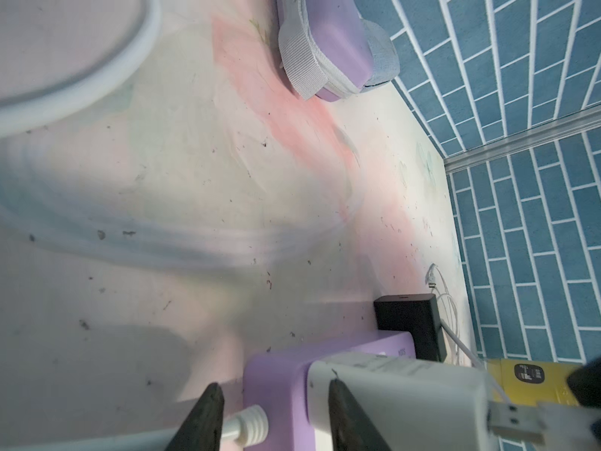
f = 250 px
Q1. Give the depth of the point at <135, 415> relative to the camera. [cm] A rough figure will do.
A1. 8

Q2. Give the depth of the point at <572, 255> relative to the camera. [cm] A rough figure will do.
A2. 60

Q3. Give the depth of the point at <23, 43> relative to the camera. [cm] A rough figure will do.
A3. 8

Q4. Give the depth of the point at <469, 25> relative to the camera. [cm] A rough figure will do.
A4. 38

